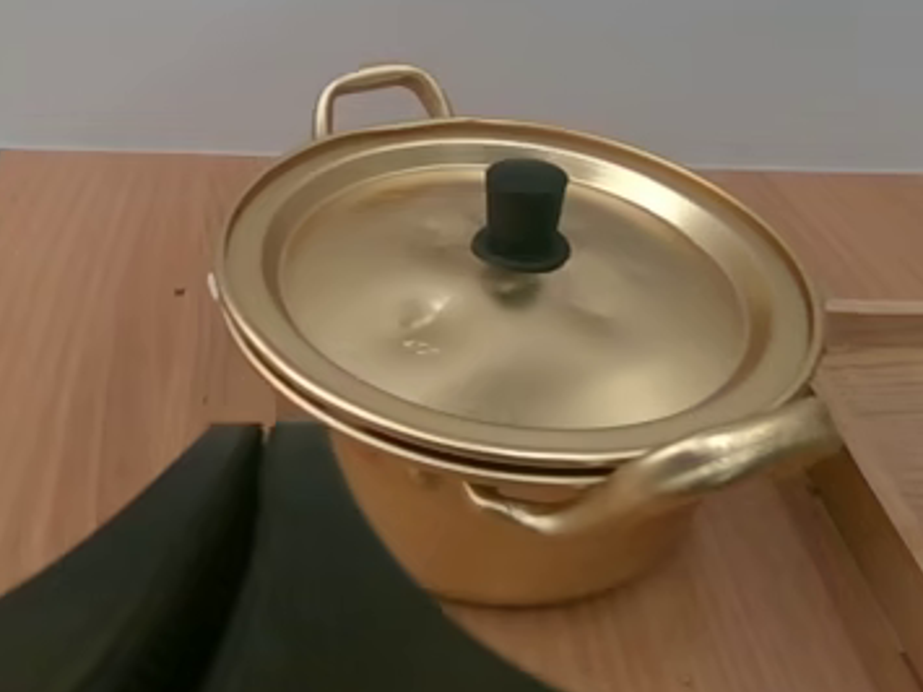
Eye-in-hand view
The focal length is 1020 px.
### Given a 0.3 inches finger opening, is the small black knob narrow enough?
no

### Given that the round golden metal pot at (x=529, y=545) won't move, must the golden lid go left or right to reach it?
left

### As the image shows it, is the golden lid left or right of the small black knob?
right

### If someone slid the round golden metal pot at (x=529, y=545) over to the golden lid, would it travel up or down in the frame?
up

